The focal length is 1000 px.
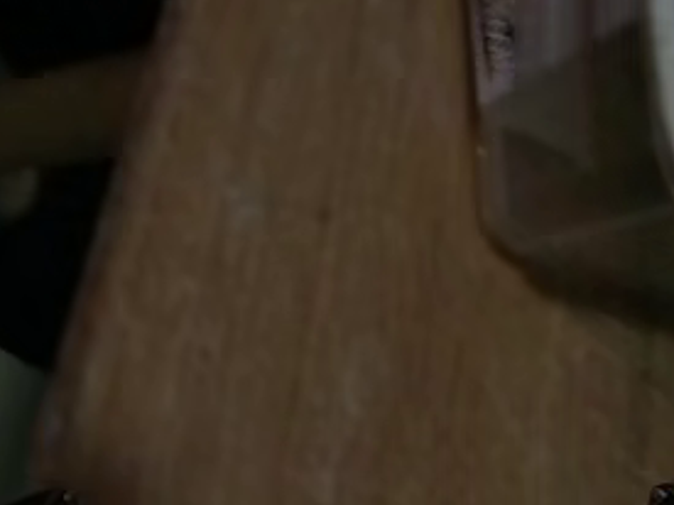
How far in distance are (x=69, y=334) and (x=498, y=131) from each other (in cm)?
11.2

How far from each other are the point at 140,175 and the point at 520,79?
9.5 centimetres

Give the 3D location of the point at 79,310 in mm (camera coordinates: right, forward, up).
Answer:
(-44, 167, -10)

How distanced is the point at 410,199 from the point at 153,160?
65 millimetres

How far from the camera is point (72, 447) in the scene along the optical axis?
150 mm

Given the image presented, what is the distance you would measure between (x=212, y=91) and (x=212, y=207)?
0.91 inches

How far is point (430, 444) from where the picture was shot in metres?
0.204

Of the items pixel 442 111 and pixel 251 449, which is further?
pixel 442 111

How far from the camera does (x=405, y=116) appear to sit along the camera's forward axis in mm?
225

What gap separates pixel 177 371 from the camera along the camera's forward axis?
0.547 ft

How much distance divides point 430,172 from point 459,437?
0.059 m

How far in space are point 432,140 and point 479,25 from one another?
1.29 inches

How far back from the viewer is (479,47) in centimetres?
24.0

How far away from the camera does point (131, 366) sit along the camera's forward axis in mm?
161

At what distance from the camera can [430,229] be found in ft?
0.725

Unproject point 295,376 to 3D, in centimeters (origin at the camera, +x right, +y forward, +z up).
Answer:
(-0.8, 18.4, -2.3)

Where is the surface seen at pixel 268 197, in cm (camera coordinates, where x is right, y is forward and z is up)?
(-1.3, 19.1, 1.0)

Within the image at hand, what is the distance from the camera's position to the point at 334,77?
212 mm

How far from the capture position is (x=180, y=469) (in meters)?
0.162
